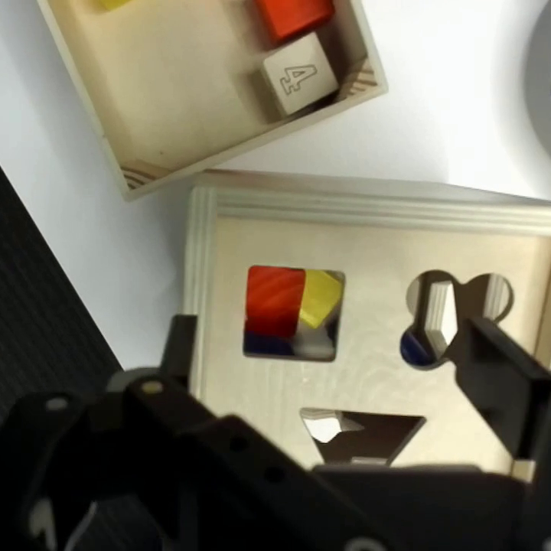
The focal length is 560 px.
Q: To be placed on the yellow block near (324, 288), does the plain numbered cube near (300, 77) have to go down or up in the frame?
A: Down
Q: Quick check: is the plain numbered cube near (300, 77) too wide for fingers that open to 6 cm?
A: No
